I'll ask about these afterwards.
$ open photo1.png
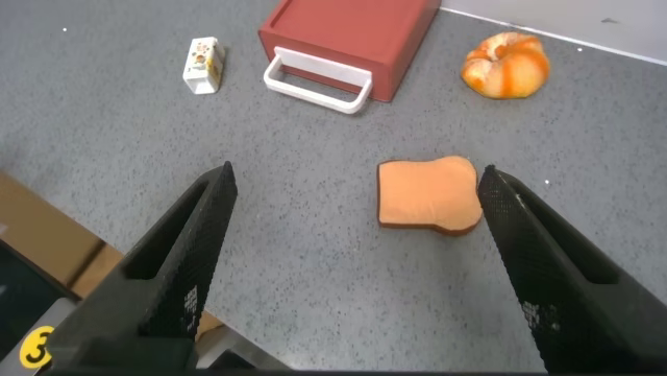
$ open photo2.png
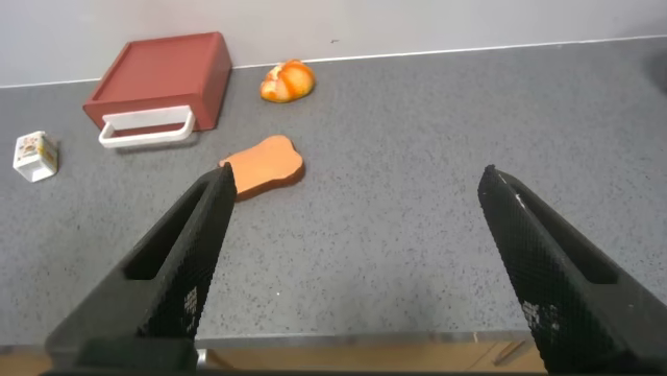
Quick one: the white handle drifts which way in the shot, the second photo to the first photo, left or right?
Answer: right
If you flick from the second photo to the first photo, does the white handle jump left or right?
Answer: right
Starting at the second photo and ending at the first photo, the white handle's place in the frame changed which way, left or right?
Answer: right
